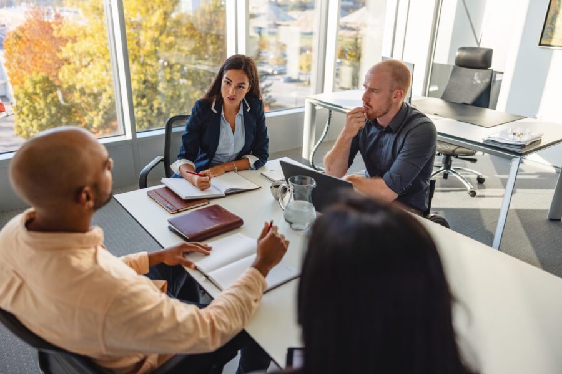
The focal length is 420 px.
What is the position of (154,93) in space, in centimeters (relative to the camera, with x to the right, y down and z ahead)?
(-114, -84, 375)

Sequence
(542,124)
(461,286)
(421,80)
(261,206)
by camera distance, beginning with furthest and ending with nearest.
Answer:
(421,80), (542,124), (261,206), (461,286)

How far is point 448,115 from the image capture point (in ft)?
11.4

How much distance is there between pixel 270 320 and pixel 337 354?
0.57m

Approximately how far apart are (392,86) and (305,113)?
2.13 m

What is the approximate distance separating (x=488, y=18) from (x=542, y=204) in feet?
7.54

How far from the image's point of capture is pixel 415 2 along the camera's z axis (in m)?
5.03

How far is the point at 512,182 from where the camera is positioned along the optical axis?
2611 millimetres

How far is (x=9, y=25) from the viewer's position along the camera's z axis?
117 inches

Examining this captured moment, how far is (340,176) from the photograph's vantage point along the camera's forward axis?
7.79ft

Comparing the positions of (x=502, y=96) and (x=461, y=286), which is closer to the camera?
(x=461, y=286)

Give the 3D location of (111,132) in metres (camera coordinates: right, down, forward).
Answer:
(-1.49, -0.48, 3.67)

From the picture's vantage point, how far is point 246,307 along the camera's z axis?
3.67ft

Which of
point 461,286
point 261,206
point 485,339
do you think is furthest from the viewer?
point 261,206

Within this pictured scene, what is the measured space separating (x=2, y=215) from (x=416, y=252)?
3447 millimetres

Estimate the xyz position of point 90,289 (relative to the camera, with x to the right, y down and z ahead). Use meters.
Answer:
(-0.40, 0.22, 0.88)

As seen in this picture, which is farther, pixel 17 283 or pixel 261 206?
pixel 261 206

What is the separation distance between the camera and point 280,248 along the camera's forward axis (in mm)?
1298

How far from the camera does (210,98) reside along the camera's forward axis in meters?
2.40

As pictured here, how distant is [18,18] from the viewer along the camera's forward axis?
2.98 metres

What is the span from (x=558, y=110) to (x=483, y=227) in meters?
1.87

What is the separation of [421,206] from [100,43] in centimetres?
279

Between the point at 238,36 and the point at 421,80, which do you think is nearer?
the point at 238,36
